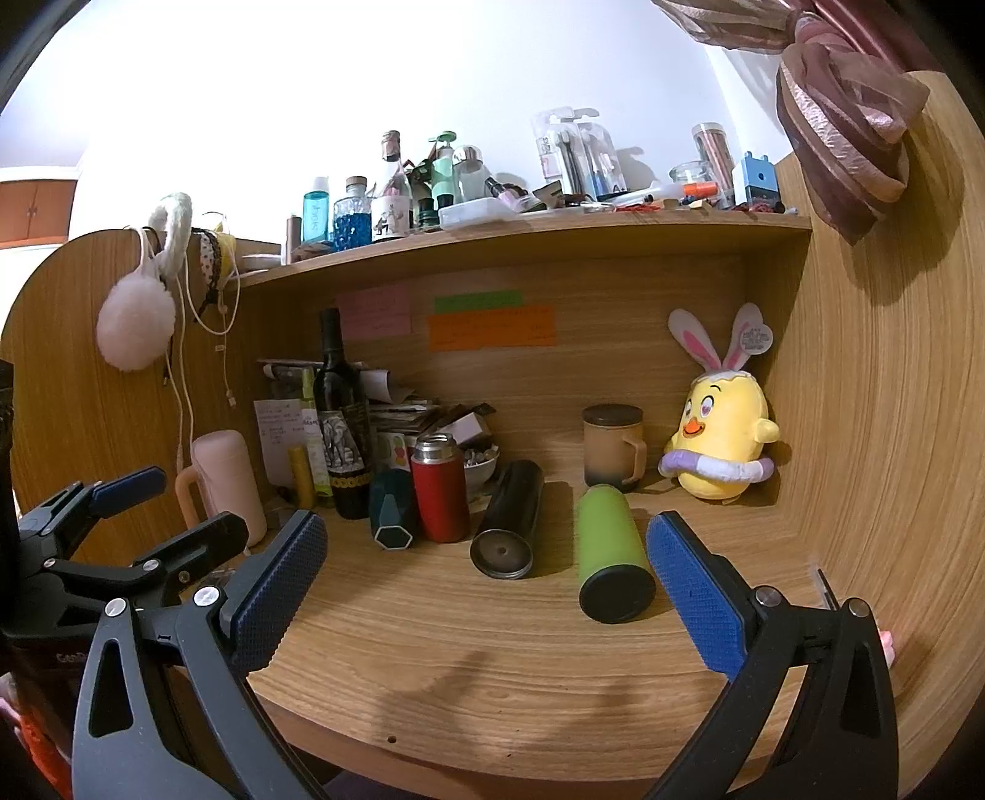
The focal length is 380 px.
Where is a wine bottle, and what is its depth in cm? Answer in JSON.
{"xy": [340, 401], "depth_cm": 47.2}
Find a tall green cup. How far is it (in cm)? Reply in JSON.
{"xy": [617, 581], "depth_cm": 26.8}
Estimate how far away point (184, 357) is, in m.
0.393
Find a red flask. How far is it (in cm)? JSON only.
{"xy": [436, 465], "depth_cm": 41.4}
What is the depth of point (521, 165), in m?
0.530
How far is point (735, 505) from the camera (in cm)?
42.6
